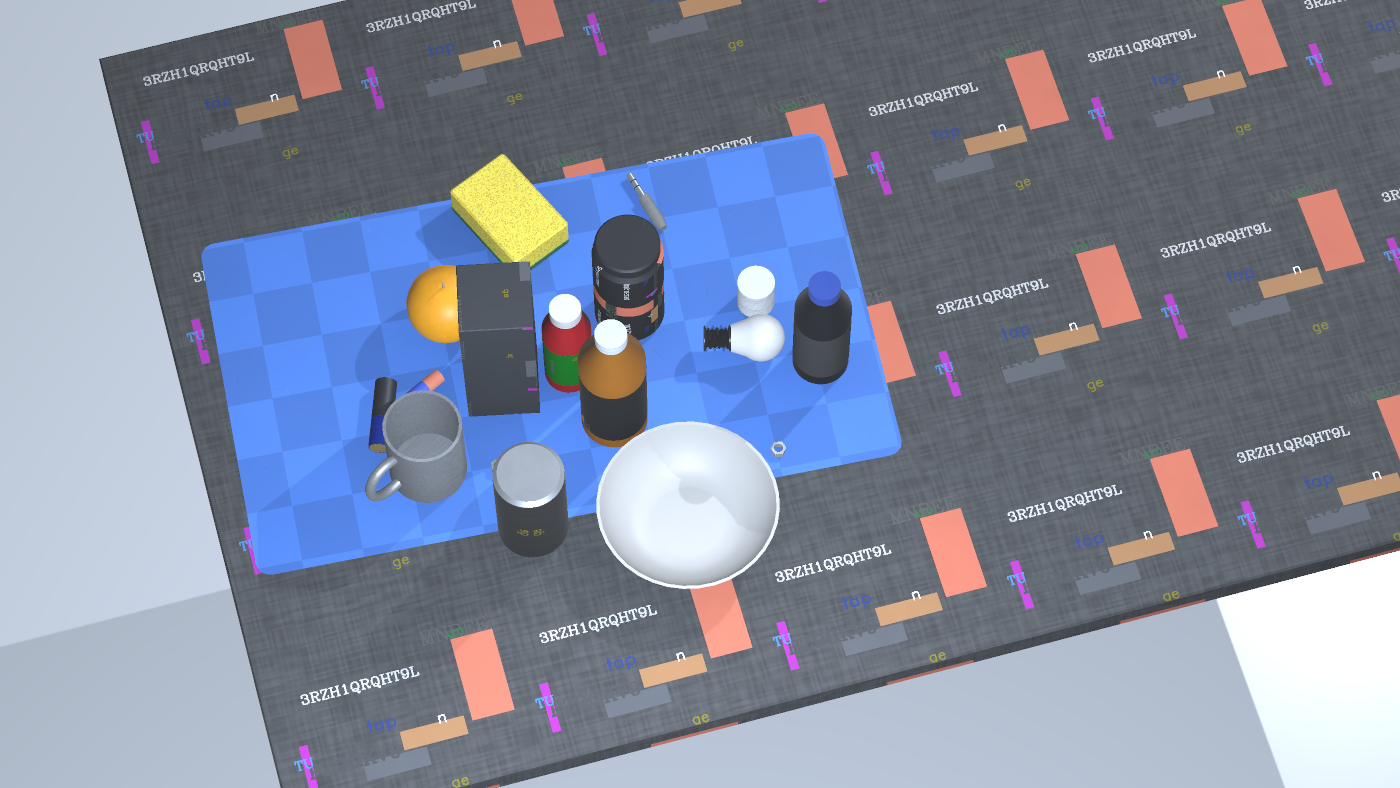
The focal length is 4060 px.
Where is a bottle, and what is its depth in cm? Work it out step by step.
Pixel: (613, 385)
Edges: (579, 384), (646, 382)
Apparent size = sqrt((646 - 579)^2 + (384 - 382)^2) = 67 px
True size ≈ 6.2 cm
Depth = focal length * true size / apparent size = 4060 * 6.2 / 67 = 375.7 cm
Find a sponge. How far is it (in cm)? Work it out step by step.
Pixel: (509, 214)
Edges: (472, 175), (547, 257)
Apparent size = sqrt((547 - 472)^2 + (257 - 175)^2) = 111 px
True size ≈ 10.9 cm
Depth = focal length * true size / apparent size = 4060 * 10.9 / 111 = 398.7 cm
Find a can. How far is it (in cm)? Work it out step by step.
Pixel: (530, 499)
Edges: (495, 503), (566, 496)
Apparent size = sqrt((566 - 495)^2 + (503 - 496)^2) = 71 px
True size ≈ 6.4 cm
Depth = focal length * true size / apparent size = 4060 * 6.4 / 71 = 366.0 cm
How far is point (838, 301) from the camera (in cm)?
375.0
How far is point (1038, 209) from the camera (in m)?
3.94
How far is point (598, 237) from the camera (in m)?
3.77
